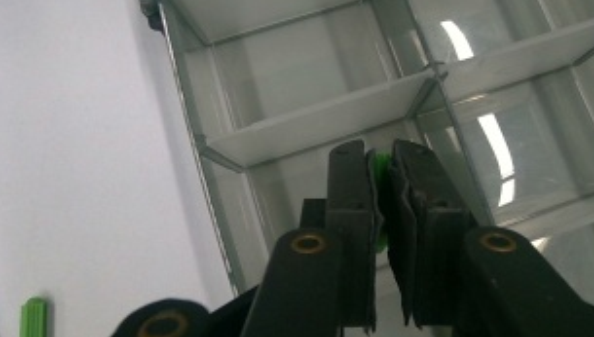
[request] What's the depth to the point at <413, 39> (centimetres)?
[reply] ~11.6cm
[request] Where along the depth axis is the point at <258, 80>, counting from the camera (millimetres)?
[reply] ~155mm
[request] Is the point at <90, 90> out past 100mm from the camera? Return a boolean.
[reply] true
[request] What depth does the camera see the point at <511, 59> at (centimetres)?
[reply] ~11.4cm
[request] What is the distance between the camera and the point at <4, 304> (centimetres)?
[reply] ~15.4cm
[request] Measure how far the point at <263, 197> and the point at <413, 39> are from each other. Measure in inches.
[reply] ~2.8in
